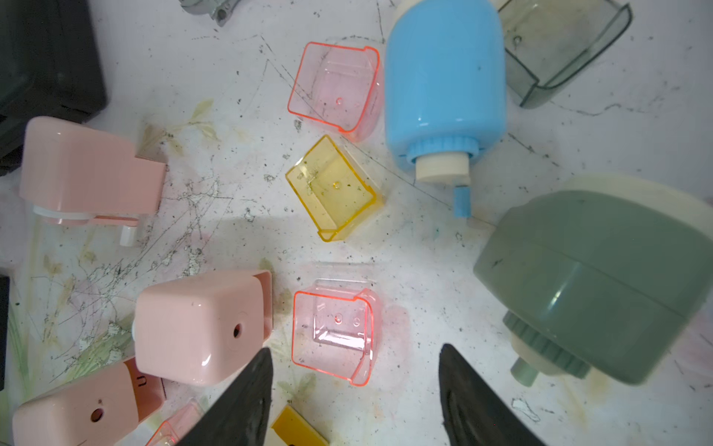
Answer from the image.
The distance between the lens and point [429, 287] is 7.3 in.
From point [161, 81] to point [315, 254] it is 9.4 in.
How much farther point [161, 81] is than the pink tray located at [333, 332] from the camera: 2.2 in.
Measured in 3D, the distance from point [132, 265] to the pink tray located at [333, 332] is 9.3 in.
